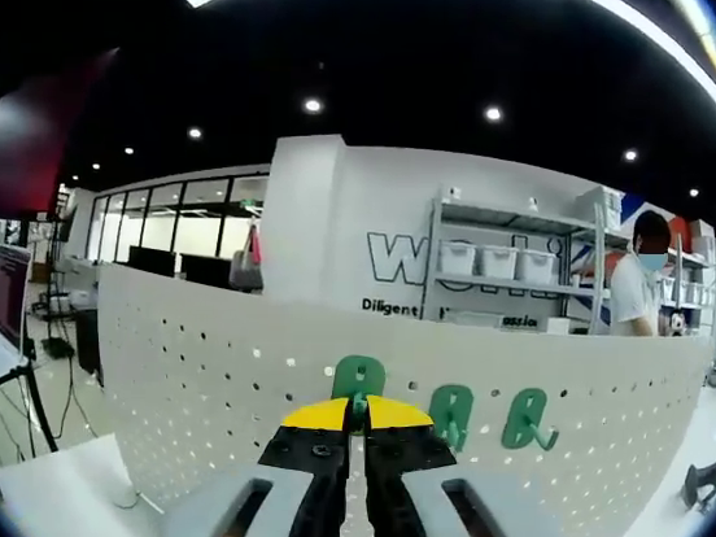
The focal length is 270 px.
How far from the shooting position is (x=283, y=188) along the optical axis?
2.617 meters

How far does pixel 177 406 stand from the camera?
0.616 feet

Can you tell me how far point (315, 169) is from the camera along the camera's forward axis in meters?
2.570

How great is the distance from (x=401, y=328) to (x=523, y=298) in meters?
2.616

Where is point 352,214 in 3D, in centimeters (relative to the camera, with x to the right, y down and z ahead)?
(-5.8, -53.8, 271.1)

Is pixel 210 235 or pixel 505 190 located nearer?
pixel 505 190

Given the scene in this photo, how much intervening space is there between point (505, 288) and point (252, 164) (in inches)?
142.05

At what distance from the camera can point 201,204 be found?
3678 millimetres

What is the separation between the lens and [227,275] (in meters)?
3.094

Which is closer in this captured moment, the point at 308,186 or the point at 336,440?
the point at 336,440

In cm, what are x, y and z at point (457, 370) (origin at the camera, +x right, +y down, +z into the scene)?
(5.8, 5.9, 14.4)

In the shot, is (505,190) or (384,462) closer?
(384,462)

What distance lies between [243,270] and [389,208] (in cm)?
154.2

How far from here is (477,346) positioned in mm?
142

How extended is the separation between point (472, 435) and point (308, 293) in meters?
2.400

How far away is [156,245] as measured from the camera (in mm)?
3868

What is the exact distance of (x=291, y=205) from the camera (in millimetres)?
2583
